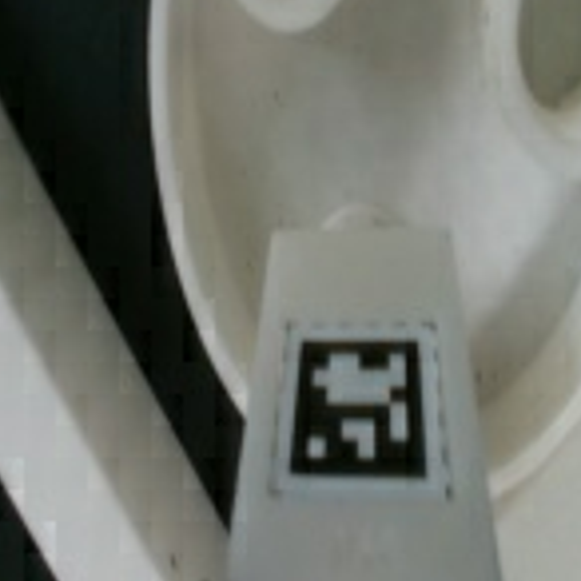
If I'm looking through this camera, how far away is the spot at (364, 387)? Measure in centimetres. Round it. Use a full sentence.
The distance between the lens and the spot at (364, 387) is 9 centimetres.
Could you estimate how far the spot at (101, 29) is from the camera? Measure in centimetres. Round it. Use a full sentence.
In this image, the depth of the spot at (101, 29) is roughly 16 centimetres.
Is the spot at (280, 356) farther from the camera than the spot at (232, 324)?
nope
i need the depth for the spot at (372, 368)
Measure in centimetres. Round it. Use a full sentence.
The estimated depth of the spot at (372, 368) from the camera is 9 centimetres.
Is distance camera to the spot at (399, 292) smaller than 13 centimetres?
yep
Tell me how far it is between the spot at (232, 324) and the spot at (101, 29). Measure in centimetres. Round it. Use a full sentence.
The spot at (232, 324) and the spot at (101, 29) are 6 centimetres apart.
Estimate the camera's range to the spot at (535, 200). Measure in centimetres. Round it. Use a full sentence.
Seen from the camera, the spot at (535, 200) lies at a depth of 14 centimetres.
